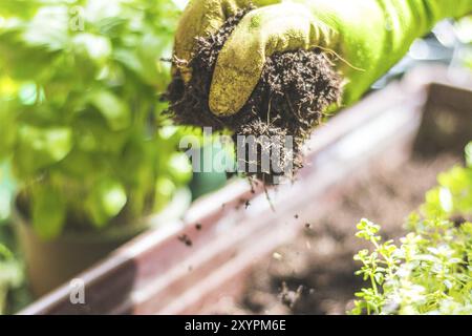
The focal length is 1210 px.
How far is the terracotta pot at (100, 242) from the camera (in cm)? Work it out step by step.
Opposite edges: (12, 209), (189, 204)
Actual size ≈ 15.8 cm
Size in the image = sqrt((189 - 12)^2 + (209 - 204)^2) = 177 px
Depth = focal length * actual size / size in the image = 1210 * 15.8 / 177 = 108.0 cm
